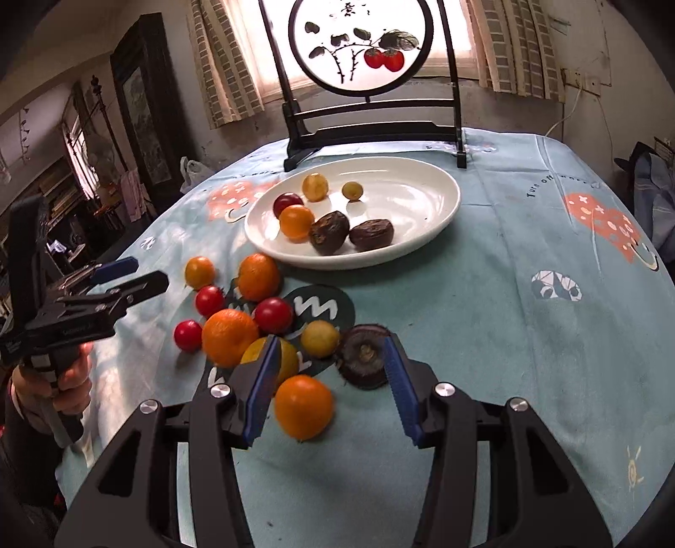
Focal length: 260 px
The surface at (386, 262) is more remote from the camera than the dark brown fruit at (363, 358) by 8.5 centimeters.
Seen from the camera, the orange tomato at (303, 406) lies at a depth of 13.0 centimeters.
Out of the surface at (181, 303) and the white oval plate at (426, 189), closest to the camera is the surface at (181, 303).
The surface at (123, 346) appears at a camera distance of 23.1 centimeters.
The depth of the surface at (381, 444) is 12.8 centimeters.
The distance between the lens and the surface at (445, 354) is 16.1 centimeters.
The surface at (218, 194) is at a depth of 46.4 centimeters.
From the viewpoint of this photo, the surface at (362, 274) is 23.7 centimeters away.
